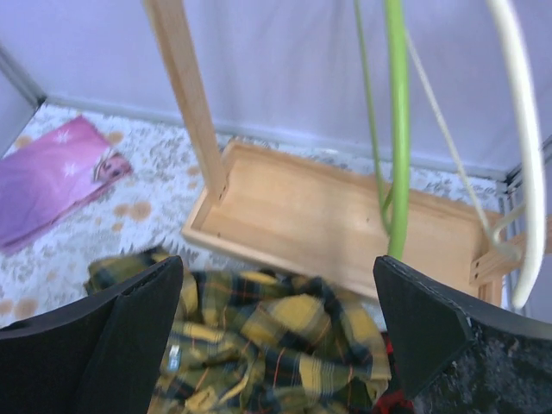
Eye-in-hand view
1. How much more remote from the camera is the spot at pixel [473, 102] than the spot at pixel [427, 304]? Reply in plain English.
The spot at pixel [473, 102] is 52.1 cm farther back.
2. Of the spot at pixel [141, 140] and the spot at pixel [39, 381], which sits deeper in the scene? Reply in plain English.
It's the spot at pixel [141, 140].
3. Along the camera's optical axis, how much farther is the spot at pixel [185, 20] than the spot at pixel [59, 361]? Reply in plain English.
Just about 31.0 cm.
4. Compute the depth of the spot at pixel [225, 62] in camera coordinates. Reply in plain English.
About 65.4 cm.
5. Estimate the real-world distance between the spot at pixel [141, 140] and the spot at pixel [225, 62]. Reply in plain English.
That's roughly 28.6 cm.
